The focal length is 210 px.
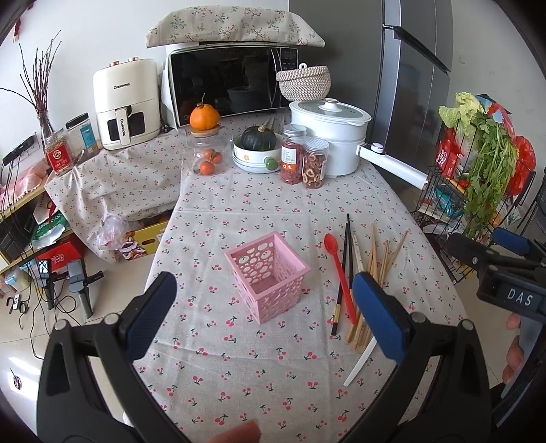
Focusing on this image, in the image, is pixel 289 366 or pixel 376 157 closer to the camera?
pixel 289 366

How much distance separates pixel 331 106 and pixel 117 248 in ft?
2.608

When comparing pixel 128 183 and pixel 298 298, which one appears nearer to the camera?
pixel 298 298

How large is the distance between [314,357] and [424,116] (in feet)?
3.528

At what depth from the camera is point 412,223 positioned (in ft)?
1.375

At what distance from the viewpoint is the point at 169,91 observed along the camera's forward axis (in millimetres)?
509

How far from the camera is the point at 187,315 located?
28.2 centimetres

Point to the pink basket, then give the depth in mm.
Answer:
(268, 279), 329 mm

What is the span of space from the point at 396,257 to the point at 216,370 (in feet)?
1.234

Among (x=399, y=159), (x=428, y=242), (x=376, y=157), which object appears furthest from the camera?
(x=399, y=159)

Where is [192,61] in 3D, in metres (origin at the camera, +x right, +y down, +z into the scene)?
(-0.205, -0.445, 0.464)

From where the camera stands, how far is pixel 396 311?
0.070m

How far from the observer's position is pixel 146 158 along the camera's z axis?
1.997ft

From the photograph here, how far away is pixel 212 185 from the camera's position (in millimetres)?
532

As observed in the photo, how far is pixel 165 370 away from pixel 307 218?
1.293 ft

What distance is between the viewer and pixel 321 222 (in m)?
0.439

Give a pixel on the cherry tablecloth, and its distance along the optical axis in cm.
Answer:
(246,211), 46.2 cm

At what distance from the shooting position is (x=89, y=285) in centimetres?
59.7

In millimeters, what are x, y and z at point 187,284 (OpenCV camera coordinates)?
(-129, 119, 325)
